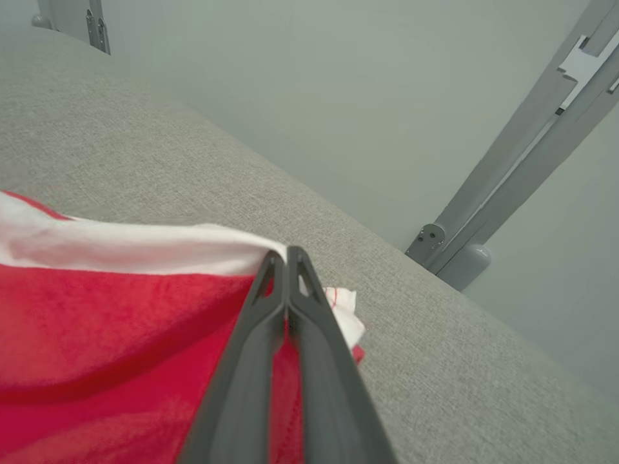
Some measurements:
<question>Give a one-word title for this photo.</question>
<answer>Gripping</answer>
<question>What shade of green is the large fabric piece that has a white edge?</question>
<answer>Red</answer>
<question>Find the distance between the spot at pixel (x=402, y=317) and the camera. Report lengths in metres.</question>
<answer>0.199 m</answer>
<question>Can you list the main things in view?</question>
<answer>Cloth, gripper, grey surface, wall, metal rails</answer>
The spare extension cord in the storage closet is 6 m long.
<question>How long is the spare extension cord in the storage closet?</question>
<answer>The spare extension cord is 6 m long.</answer>
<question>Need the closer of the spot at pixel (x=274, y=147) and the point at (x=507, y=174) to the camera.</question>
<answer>The point at (x=507, y=174)</answer>
